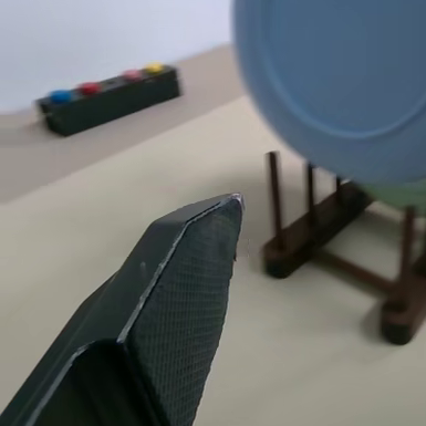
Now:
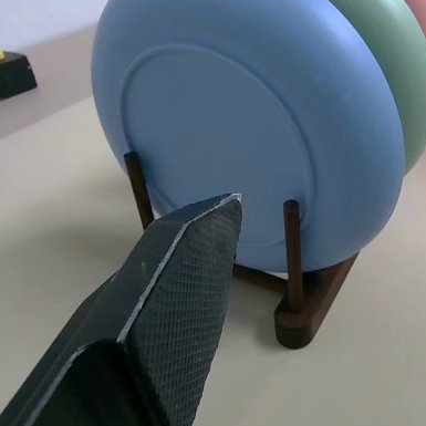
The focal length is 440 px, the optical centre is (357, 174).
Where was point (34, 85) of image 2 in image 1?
[184, 93]
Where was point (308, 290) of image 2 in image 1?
[416, 286]
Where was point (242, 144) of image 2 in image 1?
[373, 149]
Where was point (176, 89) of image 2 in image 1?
[322, 98]
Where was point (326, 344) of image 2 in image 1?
out of view
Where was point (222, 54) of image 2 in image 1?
[367, 71]
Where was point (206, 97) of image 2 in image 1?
[347, 107]
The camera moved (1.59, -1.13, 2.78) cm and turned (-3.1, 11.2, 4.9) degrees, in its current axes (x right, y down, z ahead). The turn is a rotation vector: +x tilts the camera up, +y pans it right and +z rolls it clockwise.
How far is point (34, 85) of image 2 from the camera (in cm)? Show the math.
In image 1: (184, 93)
Lens distortion: too large to triangulate
Depth ≈ 53.4 cm
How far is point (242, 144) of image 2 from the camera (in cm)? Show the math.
In image 1: (373, 149)
Lens distortion: small
With the camera's turn undone = (373, 149) rotated by (3.1, -11.2, -4.9) degrees = (283, 127)
Parallax in x = 283 - 242 = 41 px
Pixels from centre = 283 - 357 = -74 px
Depth = (focal length * move right - pixels from centre * move ahead) / parallax = (440 * 1.59 - (-74) * 2.78) / 41 = (699.6 - (-205.72)) / 41 = 905.32 / 41 = 22.1 cm
